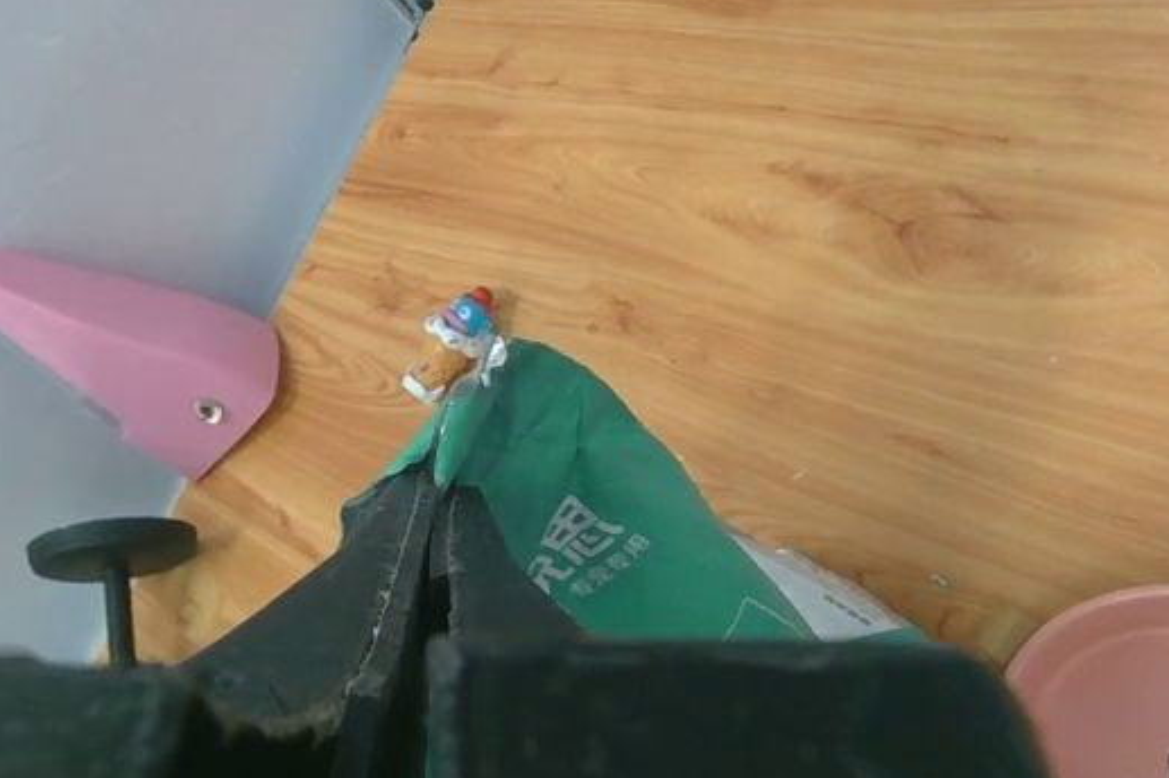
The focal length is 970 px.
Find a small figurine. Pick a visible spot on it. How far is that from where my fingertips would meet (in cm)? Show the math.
Where the fingertips would meet: pixel (437, 501), depth: about 14.9 cm
Small figurine: pixel (462, 326), depth: about 59.7 cm
Ahead = object depth - fingertip depth = 59.7 - 14.9 = 44.8 cm
Right of the fingertips: about -0.2 cm
Down from the fingertips: about -5.3 cm
Distance = sqrt(ahead^2 + right^2 + down^2) = sqrt(44.8^2 + (-0.2)^2 + (-5.3)^2) = 45.1 cm
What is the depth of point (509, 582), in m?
0.099
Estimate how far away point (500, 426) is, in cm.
14.1
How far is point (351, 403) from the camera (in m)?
0.668
